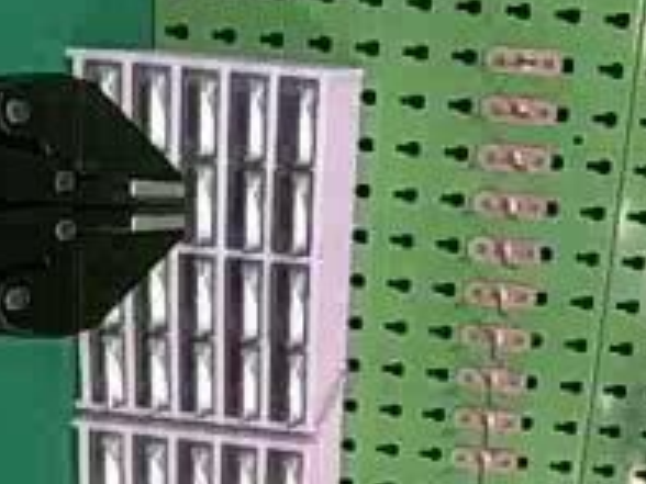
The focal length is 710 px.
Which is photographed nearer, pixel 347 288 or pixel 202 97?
pixel 202 97

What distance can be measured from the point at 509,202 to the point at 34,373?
0.460m

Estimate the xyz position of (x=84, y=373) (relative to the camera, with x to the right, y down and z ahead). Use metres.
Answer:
(-0.211, 0.119, 0.709)

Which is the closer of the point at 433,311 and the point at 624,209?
the point at 624,209

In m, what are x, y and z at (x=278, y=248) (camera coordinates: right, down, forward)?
(-0.035, 0.005, 0.638)

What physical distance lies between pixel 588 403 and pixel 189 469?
41.7 cm

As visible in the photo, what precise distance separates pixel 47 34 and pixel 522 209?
18.05 inches

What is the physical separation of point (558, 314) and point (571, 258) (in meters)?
0.065

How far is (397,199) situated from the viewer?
754mm

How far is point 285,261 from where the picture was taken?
2.085 feet

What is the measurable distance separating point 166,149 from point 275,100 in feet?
0.335

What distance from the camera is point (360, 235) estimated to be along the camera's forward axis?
795mm

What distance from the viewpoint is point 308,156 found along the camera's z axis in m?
0.603

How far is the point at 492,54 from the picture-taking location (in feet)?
2.267

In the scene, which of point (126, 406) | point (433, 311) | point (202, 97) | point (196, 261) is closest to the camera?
point (202, 97)

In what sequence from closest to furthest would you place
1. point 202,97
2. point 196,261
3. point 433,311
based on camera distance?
1. point 202,97
2. point 196,261
3. point 433,311

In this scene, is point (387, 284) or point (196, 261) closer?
point (196, 261)

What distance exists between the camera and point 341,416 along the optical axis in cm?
82.3

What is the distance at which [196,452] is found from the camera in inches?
27.58

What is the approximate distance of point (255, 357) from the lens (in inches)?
26.08

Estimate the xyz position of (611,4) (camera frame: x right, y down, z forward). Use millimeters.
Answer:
(283, -235, 652)

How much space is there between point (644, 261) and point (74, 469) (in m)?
0.605

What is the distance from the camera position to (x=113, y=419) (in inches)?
28.08
